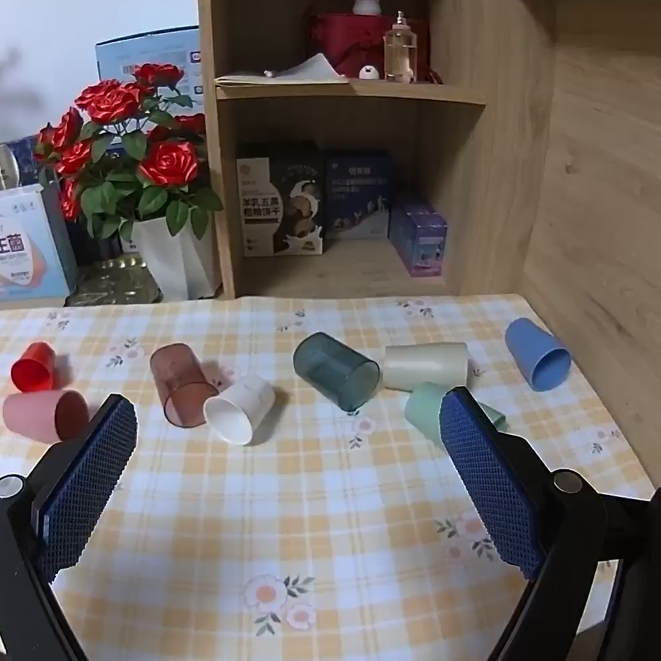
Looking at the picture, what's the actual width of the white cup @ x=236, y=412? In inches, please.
2.1in wide.
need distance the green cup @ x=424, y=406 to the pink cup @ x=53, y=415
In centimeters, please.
They're about 41.4cm apart.
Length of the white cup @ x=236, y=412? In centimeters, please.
That's around 8.2cm.
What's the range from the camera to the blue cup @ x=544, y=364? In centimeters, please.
50.1cm or so.
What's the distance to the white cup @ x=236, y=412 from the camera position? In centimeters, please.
The camera is 45.6cm from the white cup @ x=236, y=412.
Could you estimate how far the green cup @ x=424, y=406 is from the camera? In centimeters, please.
Close to 43.3cm.
